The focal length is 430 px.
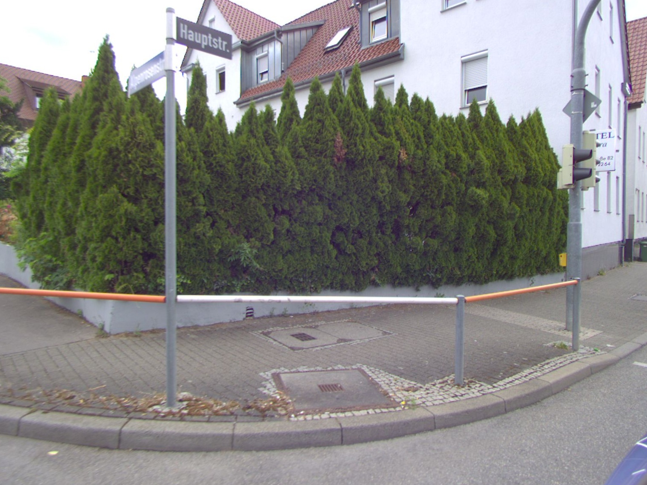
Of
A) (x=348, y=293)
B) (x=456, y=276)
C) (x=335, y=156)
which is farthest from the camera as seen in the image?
(x=456, y=276)

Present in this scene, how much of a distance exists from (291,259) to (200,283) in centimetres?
138

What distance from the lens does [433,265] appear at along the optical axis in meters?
7.96

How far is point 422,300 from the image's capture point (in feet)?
26.4

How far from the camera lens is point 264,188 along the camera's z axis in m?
5.96

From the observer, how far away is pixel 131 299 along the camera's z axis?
203 inches

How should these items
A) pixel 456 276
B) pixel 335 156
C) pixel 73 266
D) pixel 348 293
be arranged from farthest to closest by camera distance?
pixel 456 276
pixel 348 293
pixel 335 156
pixel 73 266

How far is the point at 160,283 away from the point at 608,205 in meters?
15.4

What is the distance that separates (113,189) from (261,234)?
199cm

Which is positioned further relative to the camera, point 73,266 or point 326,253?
point 326,253

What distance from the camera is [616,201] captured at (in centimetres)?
1623

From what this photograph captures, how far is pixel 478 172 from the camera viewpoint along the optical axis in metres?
8.04

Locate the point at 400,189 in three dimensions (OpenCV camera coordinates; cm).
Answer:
(130, -85, 722)

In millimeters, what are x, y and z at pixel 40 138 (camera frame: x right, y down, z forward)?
(-4448, -1582, 6511)

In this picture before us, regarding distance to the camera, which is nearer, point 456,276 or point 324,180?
point 324,180

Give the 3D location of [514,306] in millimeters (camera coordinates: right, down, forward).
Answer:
(3591, 1151, 8143)

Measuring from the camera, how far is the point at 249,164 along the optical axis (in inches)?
226

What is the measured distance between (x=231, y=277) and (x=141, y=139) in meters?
2.08

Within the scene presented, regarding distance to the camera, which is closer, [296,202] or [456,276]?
[296,202]

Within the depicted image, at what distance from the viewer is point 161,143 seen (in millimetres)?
5252

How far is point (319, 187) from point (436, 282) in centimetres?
328

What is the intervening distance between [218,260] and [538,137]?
25.2ft

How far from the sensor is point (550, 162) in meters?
9.50
